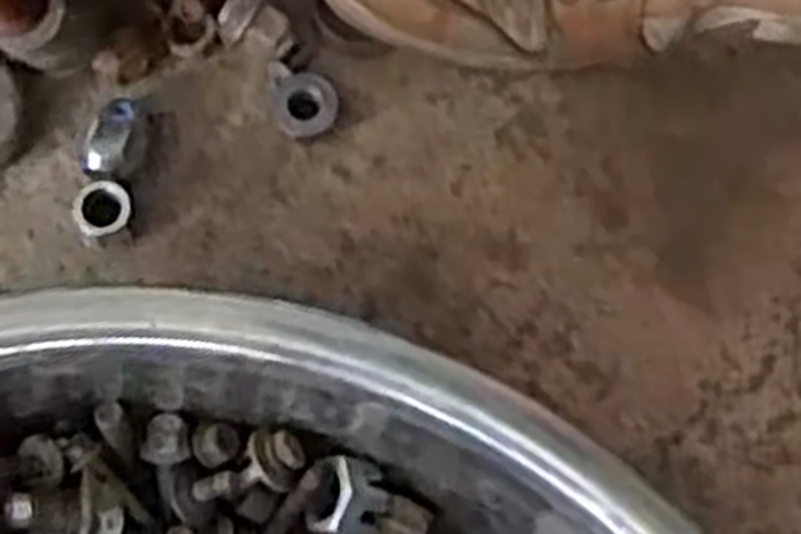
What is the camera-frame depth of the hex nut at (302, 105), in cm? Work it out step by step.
Opposite edges: (306, 71), (306, 139)
Physical span across the view ≈ 2.3 cm
Apparent span = 139 - 71 = 68 px
Focal length ≈ 1260 px
Depth = focal length * physical span / apparent span = 1260 * 2.3 / 68 = 42.6 cm
